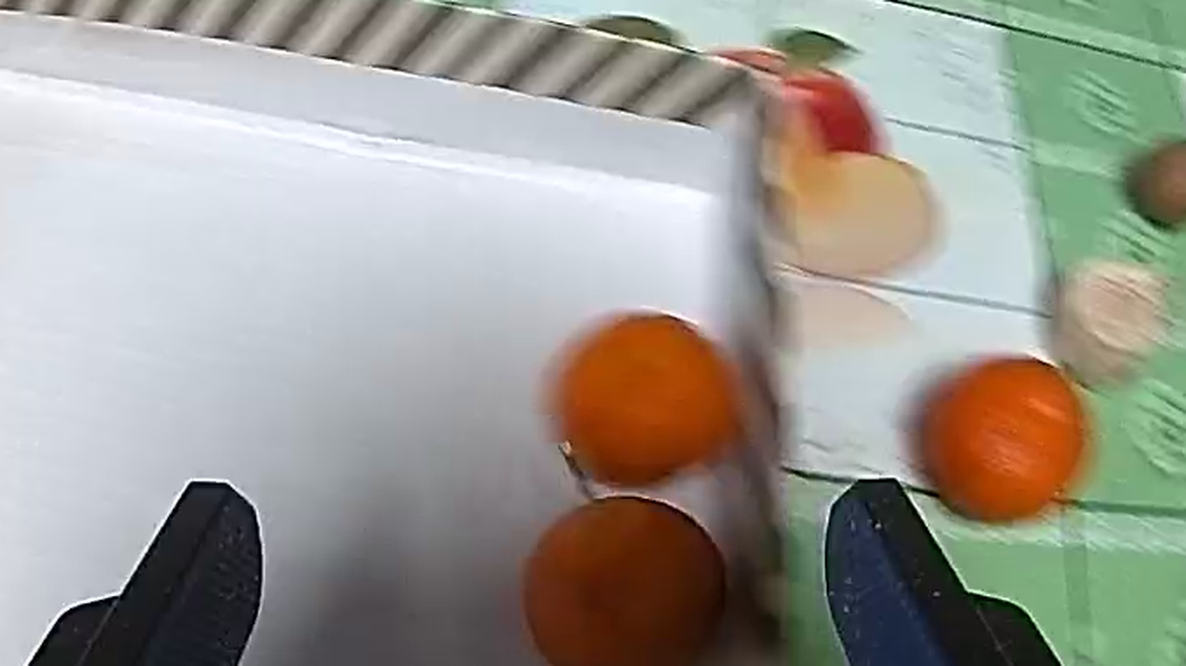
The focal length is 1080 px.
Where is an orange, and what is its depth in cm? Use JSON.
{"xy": [627, 583], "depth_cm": 15.2}
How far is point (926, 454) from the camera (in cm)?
19.1
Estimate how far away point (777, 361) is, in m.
0.169
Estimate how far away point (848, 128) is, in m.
0.249
